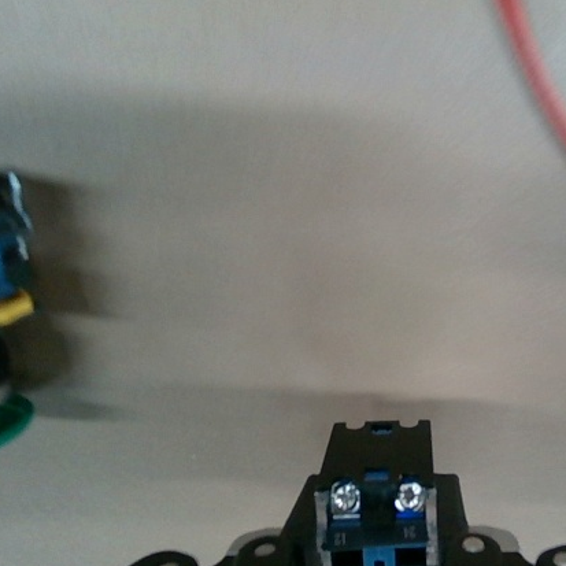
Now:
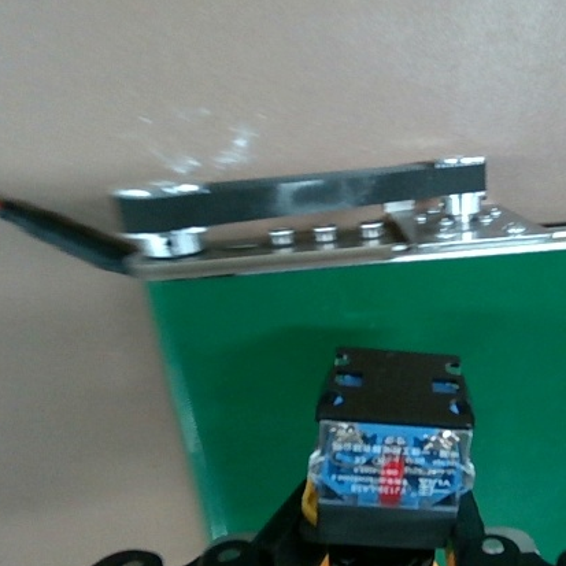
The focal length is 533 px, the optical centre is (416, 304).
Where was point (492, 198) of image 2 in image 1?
out of view
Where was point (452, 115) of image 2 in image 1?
out of view
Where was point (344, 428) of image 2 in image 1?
moved
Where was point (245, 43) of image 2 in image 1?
out of view
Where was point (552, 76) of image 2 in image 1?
out of view
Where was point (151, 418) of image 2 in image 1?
out of view
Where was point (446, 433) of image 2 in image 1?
moved
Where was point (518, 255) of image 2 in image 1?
out of view
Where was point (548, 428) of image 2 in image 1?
out of view
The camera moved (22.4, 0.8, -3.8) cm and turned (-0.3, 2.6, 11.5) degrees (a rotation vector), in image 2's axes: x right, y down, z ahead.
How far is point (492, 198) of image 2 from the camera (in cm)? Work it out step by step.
Match in image 1: out of view, so can't triangulate
Estimated depth ~ 24.2 cm
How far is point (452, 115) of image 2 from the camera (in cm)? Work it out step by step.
Match in image 1: out of view, so can't triangulate
Estimated depth ~ 22.6 cm
